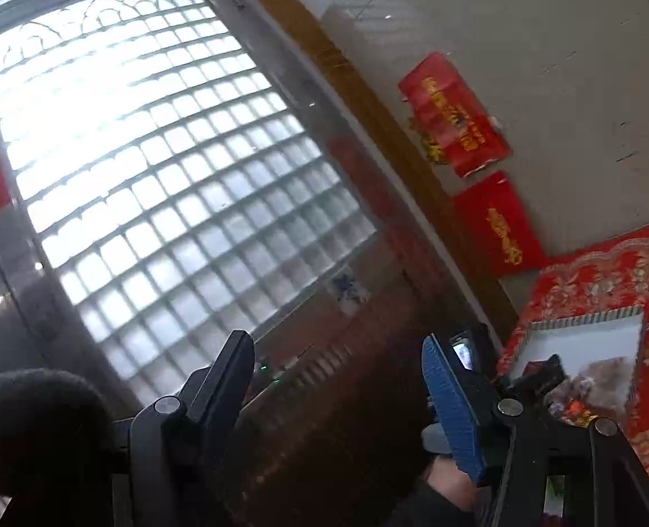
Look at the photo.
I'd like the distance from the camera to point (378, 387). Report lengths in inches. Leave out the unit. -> 26.9
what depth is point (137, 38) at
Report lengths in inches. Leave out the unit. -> 24.4
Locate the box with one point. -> (588, 339)
